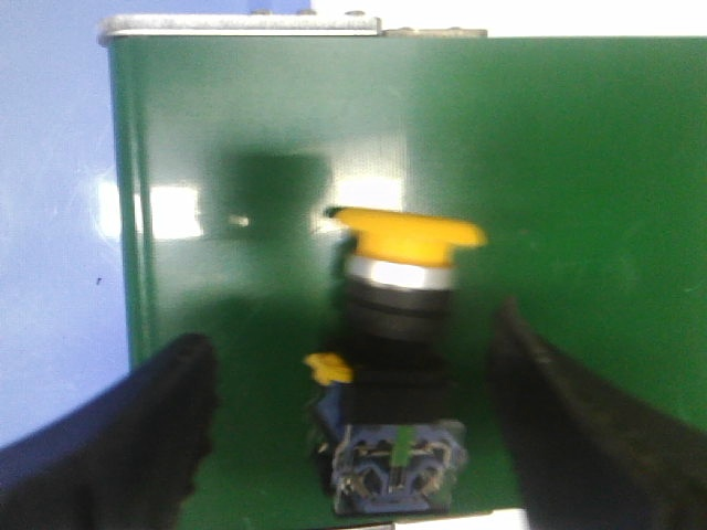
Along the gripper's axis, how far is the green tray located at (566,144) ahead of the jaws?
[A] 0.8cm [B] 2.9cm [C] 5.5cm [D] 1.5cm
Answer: C
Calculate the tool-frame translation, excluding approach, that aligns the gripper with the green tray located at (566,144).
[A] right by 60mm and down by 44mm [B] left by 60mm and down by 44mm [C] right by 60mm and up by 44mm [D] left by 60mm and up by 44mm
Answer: C
